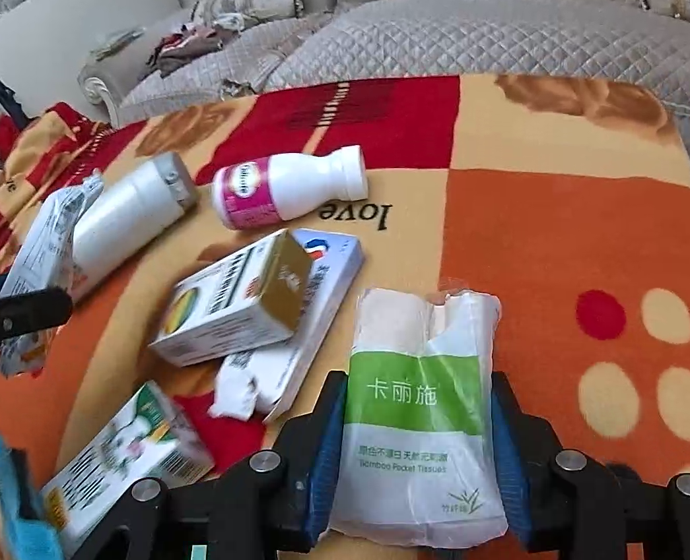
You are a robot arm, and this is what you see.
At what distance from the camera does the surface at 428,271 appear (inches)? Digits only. 9.2
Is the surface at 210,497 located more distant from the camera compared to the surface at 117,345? nope
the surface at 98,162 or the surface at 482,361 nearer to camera surface at 482,361
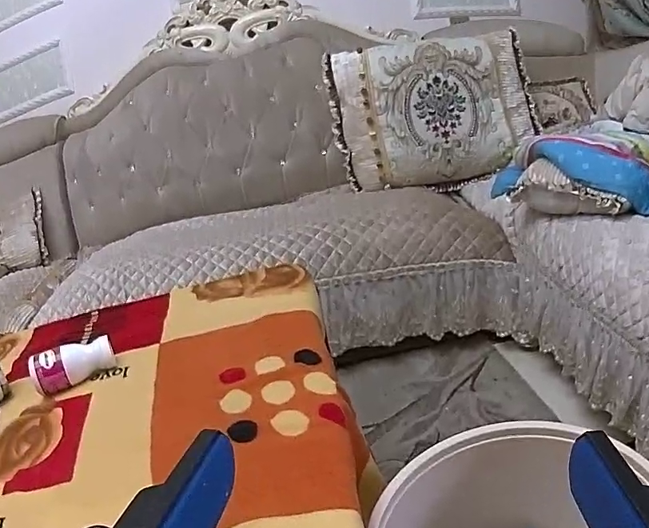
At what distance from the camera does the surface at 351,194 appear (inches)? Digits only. 62.9
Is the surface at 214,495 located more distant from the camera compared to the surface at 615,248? nope
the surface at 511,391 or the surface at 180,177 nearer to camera surface at 511,391
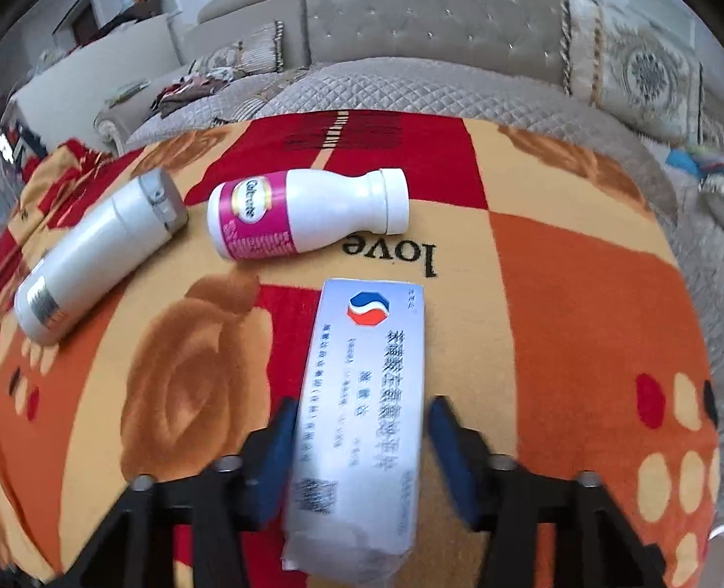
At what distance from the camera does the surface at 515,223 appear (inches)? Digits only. 7.1
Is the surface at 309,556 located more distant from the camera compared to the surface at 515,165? nope
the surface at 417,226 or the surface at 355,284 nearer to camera surface at 355,284
